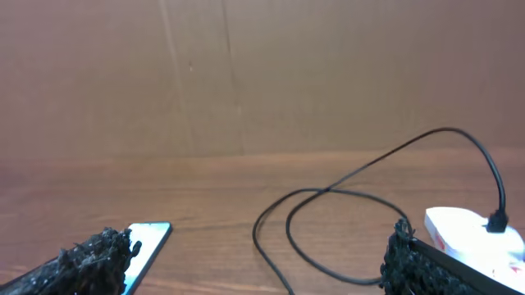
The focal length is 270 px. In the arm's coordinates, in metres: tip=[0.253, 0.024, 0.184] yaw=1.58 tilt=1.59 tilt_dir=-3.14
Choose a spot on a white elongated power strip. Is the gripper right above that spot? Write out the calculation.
White elongated power strip: pixel (472, 233)
Spot straight below the gripper: below the image
Gap right in the image ≈ 0.199 m
Gap up in the image ≈ 0.137 m
Image right, in the arm's axes = (cos(yaw), sin(yaw)) = (cos(1.58), sin(1.58)) = (-0.009, 1.000)
Image up, in the arm's axes = (-sin(yaw), cos(yaw)) = (-1.000, -0.009)
Move = gap right × image right + gap up × image up = 0.199 × (-0.009, 1.000) + 0.137 × (-1.000, -0.009) = (-0.139, 0.198) m
Target = tip + move = (0.253, 0.024) + (-0.139, 0.198) = (0.114, 0.222) m
Distance to move = √((-0.139)² + 0.198²) = 0.242 m
Lined up (within 0.02 m)? 0.242 ≥ 0.02, so no
